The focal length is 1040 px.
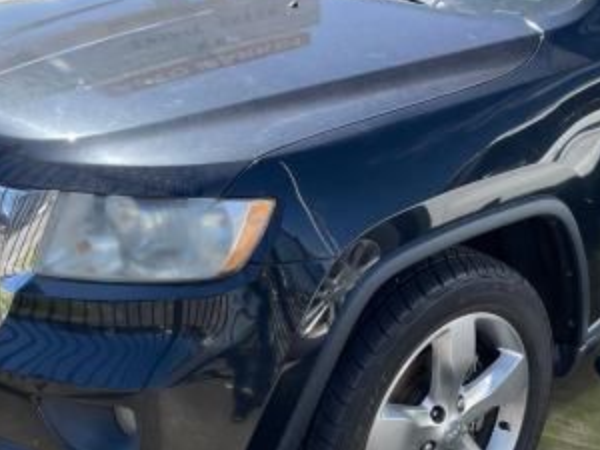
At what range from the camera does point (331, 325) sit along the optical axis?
6.76 feet

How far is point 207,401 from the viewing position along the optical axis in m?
1.99

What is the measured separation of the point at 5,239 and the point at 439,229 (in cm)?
87

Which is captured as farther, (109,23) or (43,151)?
(109,23)

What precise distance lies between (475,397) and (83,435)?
3.08 feet

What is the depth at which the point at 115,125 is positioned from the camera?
2.08 meters

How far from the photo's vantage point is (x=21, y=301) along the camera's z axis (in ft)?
6.64

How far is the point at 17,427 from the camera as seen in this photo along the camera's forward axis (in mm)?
2106

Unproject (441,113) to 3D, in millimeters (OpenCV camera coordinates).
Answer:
(305, -242, 2237)

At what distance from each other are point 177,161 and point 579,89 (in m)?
1.07

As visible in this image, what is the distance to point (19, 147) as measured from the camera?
6.80ft

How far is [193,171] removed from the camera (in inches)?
77.3

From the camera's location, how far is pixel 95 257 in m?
1.99

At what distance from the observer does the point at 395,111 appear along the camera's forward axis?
2.19m

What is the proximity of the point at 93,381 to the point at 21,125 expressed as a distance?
1.76 feet

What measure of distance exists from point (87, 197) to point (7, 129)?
0.90ft

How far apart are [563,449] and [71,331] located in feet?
5.59

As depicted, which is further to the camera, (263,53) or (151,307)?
(263,53)

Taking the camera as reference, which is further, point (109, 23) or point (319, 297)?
point (109, 23)

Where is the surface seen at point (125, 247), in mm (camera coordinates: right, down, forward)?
(-323, 40, 1978)

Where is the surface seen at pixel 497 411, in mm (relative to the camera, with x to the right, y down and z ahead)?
(497, 469, 2612)
